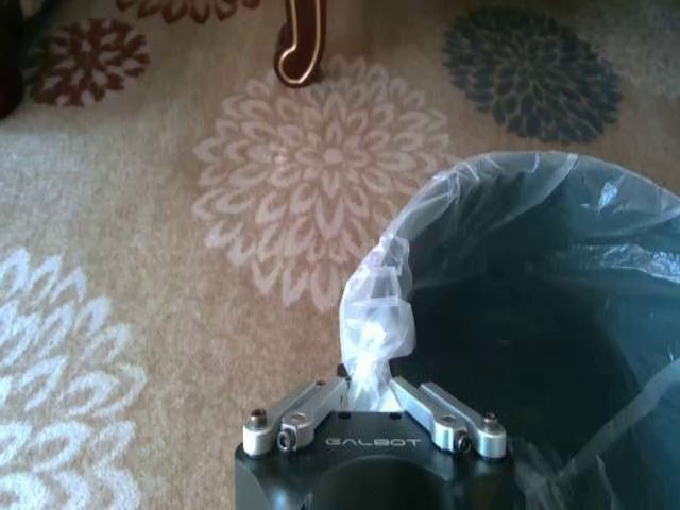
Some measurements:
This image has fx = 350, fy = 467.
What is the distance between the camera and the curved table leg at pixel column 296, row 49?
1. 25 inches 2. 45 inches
1. 25 inches

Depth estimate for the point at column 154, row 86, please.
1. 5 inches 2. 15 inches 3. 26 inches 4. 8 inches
3. 26 inches

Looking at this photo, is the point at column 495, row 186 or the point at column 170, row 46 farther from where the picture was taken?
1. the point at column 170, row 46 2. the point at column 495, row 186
1. the point at column 170, row 46

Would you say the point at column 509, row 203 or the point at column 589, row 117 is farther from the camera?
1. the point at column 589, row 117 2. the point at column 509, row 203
1. the point at column 589, row 117

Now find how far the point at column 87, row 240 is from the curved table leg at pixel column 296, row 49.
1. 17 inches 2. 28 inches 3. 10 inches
1. 17 inches

